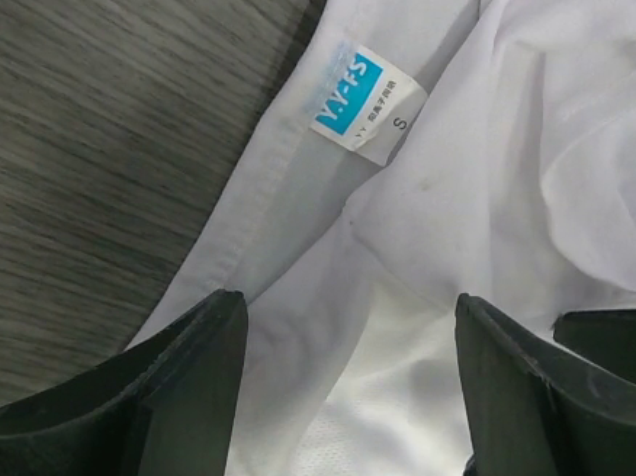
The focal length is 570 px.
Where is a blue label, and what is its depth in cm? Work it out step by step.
Location: (349, 99)
Endpoints: (328, 128), (371, 61)
Size in the image = √((371 - 328)² + (128 - 61)²) = 80 px
Real size ≈ 2.1 cm
Depth = focal length × real size / size in the image = 570 × 2.1 / 80 = 15.0 cm
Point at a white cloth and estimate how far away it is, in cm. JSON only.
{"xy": [613, 45], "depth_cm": 15.6}
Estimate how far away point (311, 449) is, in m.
0.168
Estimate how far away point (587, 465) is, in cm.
6.8
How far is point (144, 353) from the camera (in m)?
0.102
